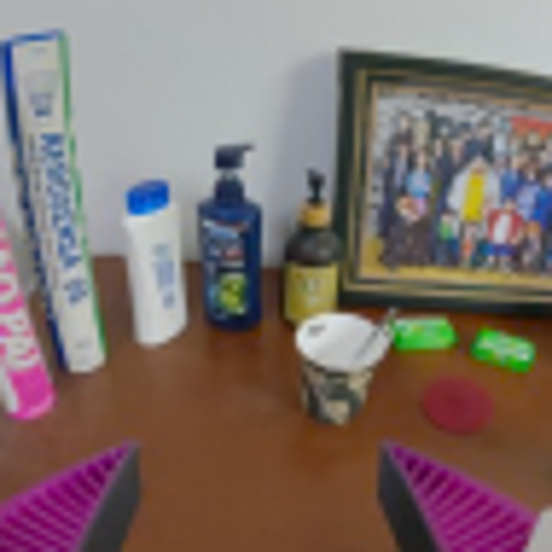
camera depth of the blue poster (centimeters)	Not found
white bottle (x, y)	(153, 258)
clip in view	N
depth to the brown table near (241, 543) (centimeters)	41.4
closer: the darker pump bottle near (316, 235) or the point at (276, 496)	point at (276, 496)
